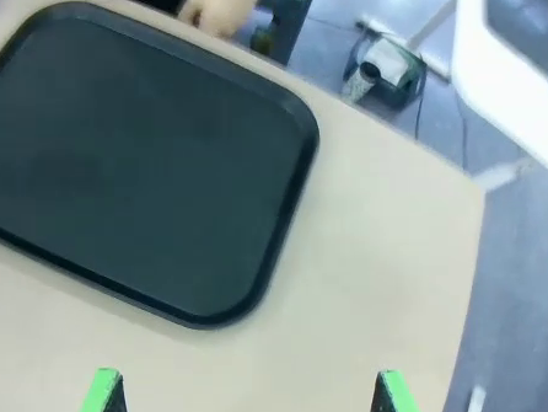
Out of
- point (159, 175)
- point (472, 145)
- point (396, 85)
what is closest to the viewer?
point (159, 175)

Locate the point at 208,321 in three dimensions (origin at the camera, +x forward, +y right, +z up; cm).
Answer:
(36.5, -5.6, -9.8)

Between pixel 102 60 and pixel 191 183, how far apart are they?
0.163 meters

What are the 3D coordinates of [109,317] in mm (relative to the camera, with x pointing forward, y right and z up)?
(345, -137, -92)

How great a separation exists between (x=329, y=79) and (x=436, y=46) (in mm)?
664

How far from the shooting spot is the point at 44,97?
385 mm

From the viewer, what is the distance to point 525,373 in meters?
1.495

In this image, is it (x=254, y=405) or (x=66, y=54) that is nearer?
(x=254, y=405)

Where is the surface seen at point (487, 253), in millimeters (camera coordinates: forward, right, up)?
(1581, 828, -171)

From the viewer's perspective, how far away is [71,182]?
36.9 cm

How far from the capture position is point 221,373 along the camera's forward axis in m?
0.364

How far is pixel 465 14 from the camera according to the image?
66.5 centimetres

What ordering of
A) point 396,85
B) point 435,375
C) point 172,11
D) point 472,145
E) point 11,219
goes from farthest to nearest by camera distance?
point 472,145
point 396,85
point 172,11
point 435,375
point 11,219

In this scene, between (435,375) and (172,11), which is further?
(172,11)

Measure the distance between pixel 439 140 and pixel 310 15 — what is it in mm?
721

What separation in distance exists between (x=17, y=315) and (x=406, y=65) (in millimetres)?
1652

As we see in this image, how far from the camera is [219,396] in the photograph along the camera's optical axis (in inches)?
14.01

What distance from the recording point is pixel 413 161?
0.508 metres

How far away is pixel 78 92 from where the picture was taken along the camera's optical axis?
1.305 feet

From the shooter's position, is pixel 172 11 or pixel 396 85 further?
pixel 396 85

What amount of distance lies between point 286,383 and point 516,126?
0.518 metres

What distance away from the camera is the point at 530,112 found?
0.639 meters

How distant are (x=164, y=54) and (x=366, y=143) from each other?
0.241m
